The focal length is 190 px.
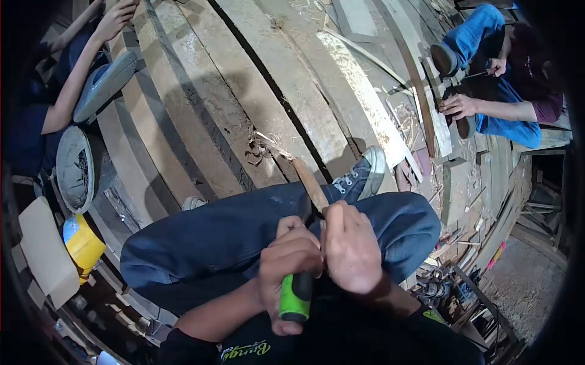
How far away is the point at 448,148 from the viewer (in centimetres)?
51.5

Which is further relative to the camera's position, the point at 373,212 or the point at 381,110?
the point at 381,110

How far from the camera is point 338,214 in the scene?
227mm

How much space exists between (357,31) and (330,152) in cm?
38.3

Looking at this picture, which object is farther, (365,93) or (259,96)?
(365,93)

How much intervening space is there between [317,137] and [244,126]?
0.536ft

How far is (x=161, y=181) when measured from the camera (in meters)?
0.501

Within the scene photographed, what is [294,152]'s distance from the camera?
0.414m

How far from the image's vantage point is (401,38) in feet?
1.332

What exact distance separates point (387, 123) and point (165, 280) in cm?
65.8

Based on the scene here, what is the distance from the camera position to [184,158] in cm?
44.1

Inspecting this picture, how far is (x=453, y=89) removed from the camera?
0.500 metres

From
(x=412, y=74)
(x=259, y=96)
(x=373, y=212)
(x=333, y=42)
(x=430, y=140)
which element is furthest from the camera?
(x=430, y=140)

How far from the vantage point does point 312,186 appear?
0.322 metres

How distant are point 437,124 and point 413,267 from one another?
1.757 ft

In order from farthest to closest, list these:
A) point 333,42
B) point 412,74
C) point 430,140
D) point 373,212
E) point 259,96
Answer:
point 430,140 → point 412,74 → point 333,42 → point 259,96 → point 373,212

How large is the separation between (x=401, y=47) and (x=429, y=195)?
591 mm

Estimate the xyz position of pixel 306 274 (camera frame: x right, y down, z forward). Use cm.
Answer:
(1.7, 8.9, 17.5)

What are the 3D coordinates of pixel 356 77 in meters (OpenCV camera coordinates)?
(0.190, -0.314, 0.450)

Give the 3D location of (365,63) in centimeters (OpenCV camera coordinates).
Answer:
(24.0, -39.4, 46.7)

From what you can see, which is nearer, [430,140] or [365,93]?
[365,93]

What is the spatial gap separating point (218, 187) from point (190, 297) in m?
0.261

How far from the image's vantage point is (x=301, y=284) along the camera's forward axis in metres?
0.164
